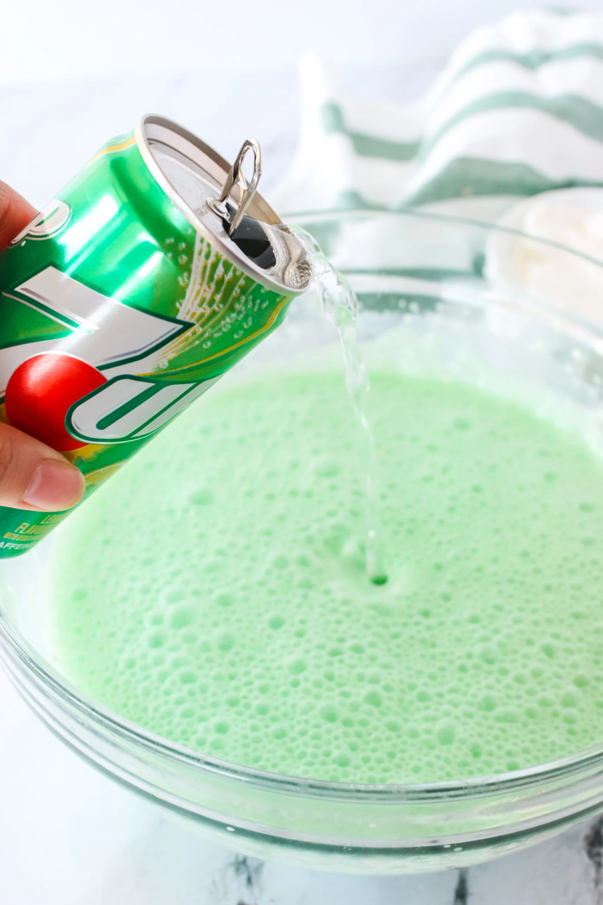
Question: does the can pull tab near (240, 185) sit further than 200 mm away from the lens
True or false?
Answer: True.

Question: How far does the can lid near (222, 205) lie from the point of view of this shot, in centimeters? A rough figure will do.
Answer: Estimated at 31 cm.

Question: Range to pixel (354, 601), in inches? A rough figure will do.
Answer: 15 in or so.

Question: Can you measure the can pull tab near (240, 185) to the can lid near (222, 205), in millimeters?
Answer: About 13 mm, straight-line.

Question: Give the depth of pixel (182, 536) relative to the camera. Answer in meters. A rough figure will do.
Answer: Roughly 0.41 m from the viewpoint.

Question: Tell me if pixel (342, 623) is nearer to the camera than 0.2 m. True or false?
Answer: False.

